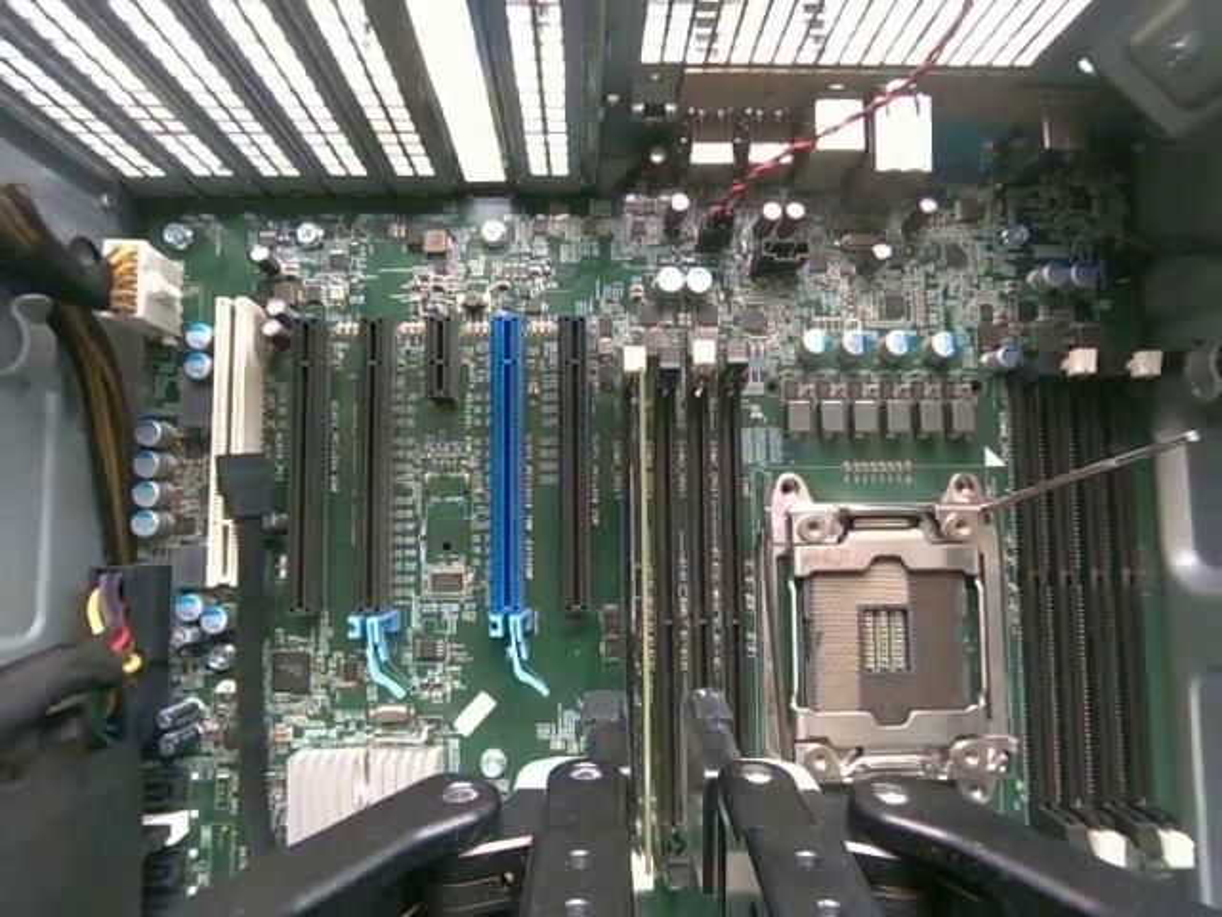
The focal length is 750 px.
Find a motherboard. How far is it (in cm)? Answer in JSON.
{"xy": [655, 447], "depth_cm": 23.5}
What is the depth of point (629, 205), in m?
0.24
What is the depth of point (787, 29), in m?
0.20
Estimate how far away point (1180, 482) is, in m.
0.24
